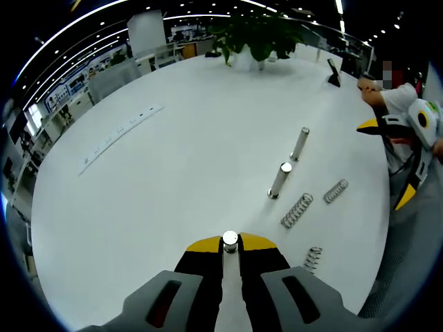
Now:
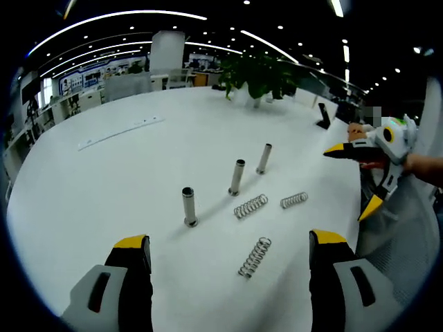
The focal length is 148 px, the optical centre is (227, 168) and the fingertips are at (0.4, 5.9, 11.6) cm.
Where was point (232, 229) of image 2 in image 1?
[282, 242]
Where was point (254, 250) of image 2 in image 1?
[306, 260]
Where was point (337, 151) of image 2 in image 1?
[371, 127]
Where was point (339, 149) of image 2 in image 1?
[373, 126]
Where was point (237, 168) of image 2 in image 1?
[281, 174]
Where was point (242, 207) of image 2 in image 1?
[288, 214]
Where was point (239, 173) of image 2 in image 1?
[283, 177]
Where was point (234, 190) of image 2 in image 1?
[275, 193]
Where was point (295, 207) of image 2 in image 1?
[338, 199]
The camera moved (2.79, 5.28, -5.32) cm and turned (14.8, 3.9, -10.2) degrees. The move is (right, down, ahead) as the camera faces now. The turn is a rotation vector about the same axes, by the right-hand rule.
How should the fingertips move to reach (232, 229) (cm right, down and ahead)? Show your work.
In image 1: (282, 242)
Lens distortion: too large to triangulate
Depth: about 17.5 cm
Right of the camera: about 0.7 cm
Down from the camera: about 7.8 cm
From the fingertips = (right, down, depth) - fingertips = (0.7, 7.8, 17.5) - (0.4, 5.9, 11.6) = (0.3, 1.9, 5.9) cm
Between the fingers? no
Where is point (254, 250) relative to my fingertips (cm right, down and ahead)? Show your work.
In image 1: (306, 260)
Lens distortion: too large to triangulate
Depth: about 15.4 cm
Right of the camera: about 3.2 cm
Down from the camera: about 9.7 cm
From the fingertips = (right, down, depth) - fingertips = (3.2, 9.7, 15.4) - (0.4, 5.9, 11.6) = (2.8, 3.8, 3.8) cm
Between the fingers? no
